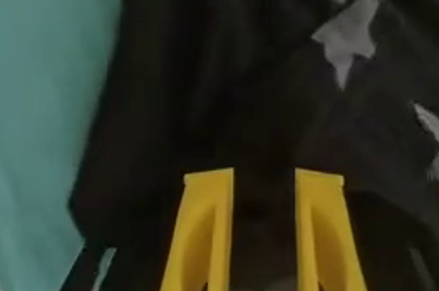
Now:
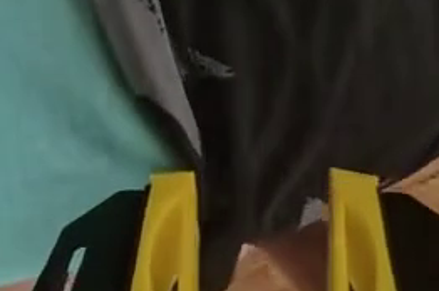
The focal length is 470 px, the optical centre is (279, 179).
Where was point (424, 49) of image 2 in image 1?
out of view
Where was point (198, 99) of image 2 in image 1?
out of view
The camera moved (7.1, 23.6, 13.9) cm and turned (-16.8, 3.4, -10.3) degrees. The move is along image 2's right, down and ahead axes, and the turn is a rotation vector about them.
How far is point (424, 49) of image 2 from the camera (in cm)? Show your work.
Same point in image 1: out of view, so can't triangulate
Estimated depth ≈ 21.2 cm
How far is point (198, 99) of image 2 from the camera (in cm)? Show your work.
Same point in image 1: out of view, so can't triangulate
Estimated depth ≈ 17.6 cm
